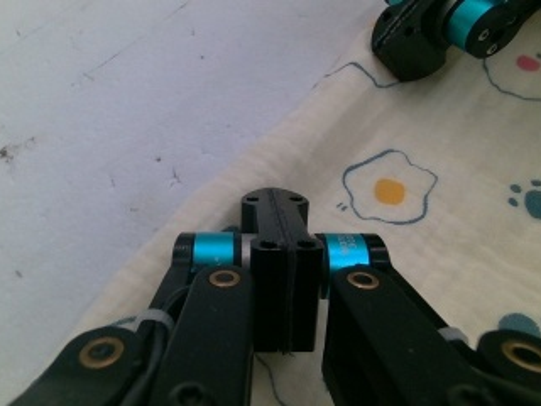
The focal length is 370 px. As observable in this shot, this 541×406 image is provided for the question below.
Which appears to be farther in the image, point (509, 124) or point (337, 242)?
point (509, 124)

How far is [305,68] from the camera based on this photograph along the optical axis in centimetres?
15.0

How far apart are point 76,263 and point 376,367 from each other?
3.55 inches

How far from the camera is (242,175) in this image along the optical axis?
0.111m

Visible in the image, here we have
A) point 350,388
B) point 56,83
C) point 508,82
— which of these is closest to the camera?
point 350,388

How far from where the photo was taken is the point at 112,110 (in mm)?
130

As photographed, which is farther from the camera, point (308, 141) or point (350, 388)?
point (308, 141)

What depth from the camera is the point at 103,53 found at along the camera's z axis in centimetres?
14.1

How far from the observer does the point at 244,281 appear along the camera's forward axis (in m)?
0.067

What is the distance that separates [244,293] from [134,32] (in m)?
0.132

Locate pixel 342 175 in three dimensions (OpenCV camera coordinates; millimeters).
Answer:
(24, -9, 126)

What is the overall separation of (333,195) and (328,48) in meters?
0.075

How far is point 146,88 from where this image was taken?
0.447 feet

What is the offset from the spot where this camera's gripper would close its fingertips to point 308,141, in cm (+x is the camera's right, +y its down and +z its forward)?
(1.4, -2.8, 0.8)

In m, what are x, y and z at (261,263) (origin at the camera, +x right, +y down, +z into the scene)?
(-0.002, 0.012, 0.074)

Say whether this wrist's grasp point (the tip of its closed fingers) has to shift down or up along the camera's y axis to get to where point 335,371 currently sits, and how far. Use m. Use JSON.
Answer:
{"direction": "down", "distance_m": 0.024}

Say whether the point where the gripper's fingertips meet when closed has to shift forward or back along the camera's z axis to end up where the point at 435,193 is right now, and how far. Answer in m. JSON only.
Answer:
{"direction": "forward", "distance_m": 0.018}

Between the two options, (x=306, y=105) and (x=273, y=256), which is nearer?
(x=273, y=256)

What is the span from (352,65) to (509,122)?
0.211 ft

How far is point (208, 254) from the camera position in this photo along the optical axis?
0.253ft

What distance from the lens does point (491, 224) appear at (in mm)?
130

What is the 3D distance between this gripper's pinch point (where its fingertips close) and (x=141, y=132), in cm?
5.7

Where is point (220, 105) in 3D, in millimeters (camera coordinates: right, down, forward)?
(-19, -37, 137)

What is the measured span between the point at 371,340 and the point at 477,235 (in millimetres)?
90

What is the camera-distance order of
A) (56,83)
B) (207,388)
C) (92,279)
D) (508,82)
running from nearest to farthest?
(207,388)
(92,279)
(56,83)
(508,82)

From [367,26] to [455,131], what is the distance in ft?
0.195

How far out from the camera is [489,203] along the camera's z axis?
0.133 m
